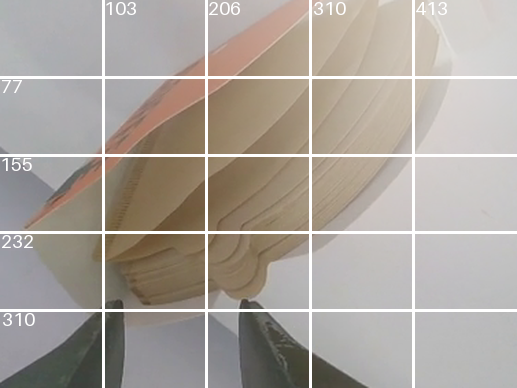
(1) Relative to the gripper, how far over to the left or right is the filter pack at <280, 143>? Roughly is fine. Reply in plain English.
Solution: Measured left/right from the fingertips, the filter pack at <280, 143> sits 0.04 metres right.
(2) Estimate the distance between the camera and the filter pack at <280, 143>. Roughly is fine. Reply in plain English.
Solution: The distance between the lens and the filter pack at <280, 143> is 0.19 metres.
